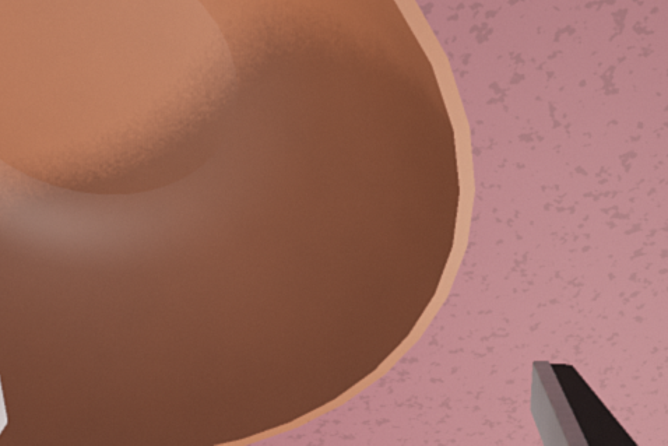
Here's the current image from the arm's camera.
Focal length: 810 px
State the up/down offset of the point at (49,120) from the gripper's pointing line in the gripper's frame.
up by 1.1 cm

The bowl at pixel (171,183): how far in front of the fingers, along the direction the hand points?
12.0 cm

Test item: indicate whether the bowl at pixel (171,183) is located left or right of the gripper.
left

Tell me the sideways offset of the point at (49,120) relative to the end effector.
left by 6.6 cm

